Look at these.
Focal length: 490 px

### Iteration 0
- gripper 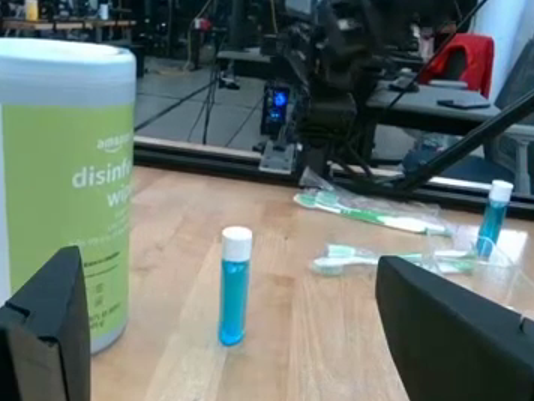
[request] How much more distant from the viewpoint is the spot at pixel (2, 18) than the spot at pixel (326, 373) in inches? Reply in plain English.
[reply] The range offset of the spot at pixel (2, 18) beyond the spot at pixel (326, 373) is 139.2 inches.
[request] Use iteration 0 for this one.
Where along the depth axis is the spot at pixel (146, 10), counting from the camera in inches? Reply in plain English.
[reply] The distance from the camera to the spot at pixel (146, 10) is 189.9 inches.

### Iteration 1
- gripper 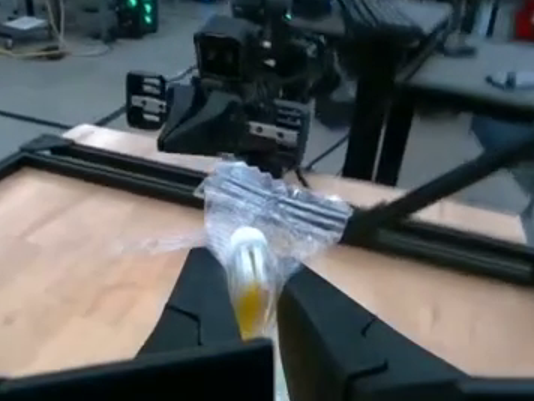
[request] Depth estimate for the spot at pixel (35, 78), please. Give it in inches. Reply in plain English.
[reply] Looking through the camera, the spot at pixel (35, 78) is about 149.8 inches away.
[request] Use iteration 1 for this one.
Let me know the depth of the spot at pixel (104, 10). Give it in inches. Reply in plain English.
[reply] The range from the camera to the spot at pixel (104, 10) is 188.8 inches.
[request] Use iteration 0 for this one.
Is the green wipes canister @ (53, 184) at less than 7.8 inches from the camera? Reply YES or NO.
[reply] NO

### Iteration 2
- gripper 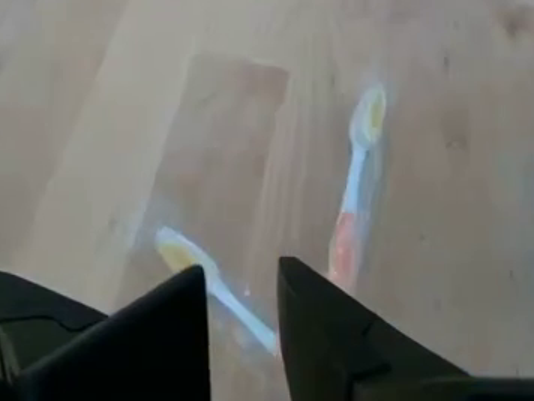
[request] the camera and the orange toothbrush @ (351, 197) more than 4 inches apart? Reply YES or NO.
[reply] YES
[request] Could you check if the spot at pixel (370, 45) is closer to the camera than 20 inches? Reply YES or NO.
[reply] YES
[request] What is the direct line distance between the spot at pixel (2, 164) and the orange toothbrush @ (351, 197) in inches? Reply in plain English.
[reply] Measured in 3D, the distance from the spot at pixel (2, 164) to the orange toothbrush @ (351, 197) is 6.3 inches.
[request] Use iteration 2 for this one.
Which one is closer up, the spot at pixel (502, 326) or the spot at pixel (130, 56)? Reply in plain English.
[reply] Measured from the camera, the closer of the spot at pixel (502, 326) and the spot at pixel (130, 56) is the spot at pixel (502, 326).
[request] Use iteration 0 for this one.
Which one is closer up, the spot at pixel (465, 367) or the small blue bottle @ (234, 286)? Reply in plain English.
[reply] The spot at pixel (465, 367) and the small blue bottle @ (234, 286) differ in depth, and the closer of them is the spot at pixel (465, 367).
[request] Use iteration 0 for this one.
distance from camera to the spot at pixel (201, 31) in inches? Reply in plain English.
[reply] From where the picture was taken, the spot at pixel (201, 31) is about 188.6 inches away.
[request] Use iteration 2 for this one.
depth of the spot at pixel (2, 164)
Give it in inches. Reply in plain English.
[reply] From the lens, the spot at pixel (2, 164) is about 8.4 inches away.
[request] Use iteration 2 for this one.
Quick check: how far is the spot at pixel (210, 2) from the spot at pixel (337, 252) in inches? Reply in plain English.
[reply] Measured in 3D, the distance from the spot at pixel (210, 2) to the spot at pixel (337, 252) is 6.0 inches.
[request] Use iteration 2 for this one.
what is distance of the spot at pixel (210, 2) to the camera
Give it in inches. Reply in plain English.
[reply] The spot at pixel (210, 2) has a depth from the camera of 10.2 inches.
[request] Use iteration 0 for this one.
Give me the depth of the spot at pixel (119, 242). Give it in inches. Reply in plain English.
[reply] The z-distance from the camera to the spot at pixel (119, 242) is 13.2 inches.
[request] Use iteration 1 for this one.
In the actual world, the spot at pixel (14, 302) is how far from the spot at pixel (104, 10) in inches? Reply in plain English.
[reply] A straight line from the spot at pixel (14, 302) to the spot at pixel (104, 10) would be 195.5 inches long.
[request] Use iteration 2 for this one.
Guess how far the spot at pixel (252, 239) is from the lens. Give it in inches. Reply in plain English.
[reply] The spot at pixel (252, 239) sits 8.3 inches from the camera.
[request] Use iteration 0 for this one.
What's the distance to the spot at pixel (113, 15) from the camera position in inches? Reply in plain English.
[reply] Along the camera's viewing axis, the spot at pixel (113, 15) is 189.3 inches out.
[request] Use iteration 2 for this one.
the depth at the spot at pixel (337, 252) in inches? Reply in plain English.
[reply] The spot at pixel (337, 252) is at a depth of 8.4 inches.
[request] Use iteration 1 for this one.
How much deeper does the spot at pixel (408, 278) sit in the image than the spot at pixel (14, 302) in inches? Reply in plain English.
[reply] Along the optical axis, the spot at pixel (408, 278) is offset behind the spot at pixel (14, 302) by 4.4 inches.
